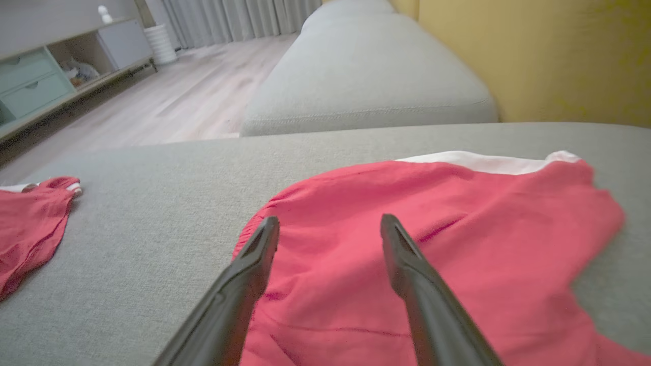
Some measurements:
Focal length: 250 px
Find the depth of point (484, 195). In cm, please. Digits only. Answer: 19.7
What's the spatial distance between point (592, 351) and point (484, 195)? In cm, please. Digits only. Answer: 11.2
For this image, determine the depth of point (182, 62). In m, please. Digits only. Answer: 2.729
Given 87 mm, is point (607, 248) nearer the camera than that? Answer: nope
